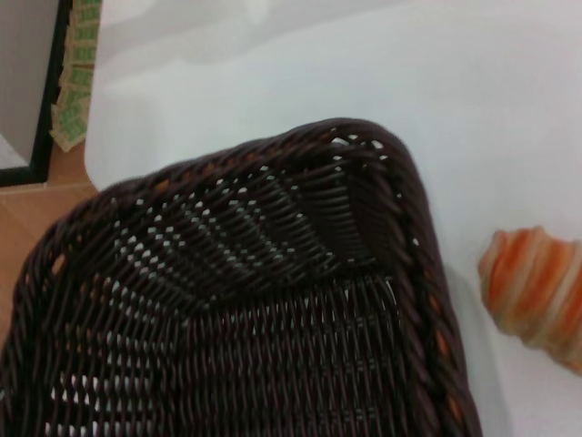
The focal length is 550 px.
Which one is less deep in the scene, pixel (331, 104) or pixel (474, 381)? pixel (474, 381)
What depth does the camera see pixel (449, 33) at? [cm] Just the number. 41.7
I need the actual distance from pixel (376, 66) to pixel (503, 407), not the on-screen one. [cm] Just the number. 24.6
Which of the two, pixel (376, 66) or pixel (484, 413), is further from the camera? pixel (376, 66)
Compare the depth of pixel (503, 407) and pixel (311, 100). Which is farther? pixel (311, 100)
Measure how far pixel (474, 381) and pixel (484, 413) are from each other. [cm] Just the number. 1.7
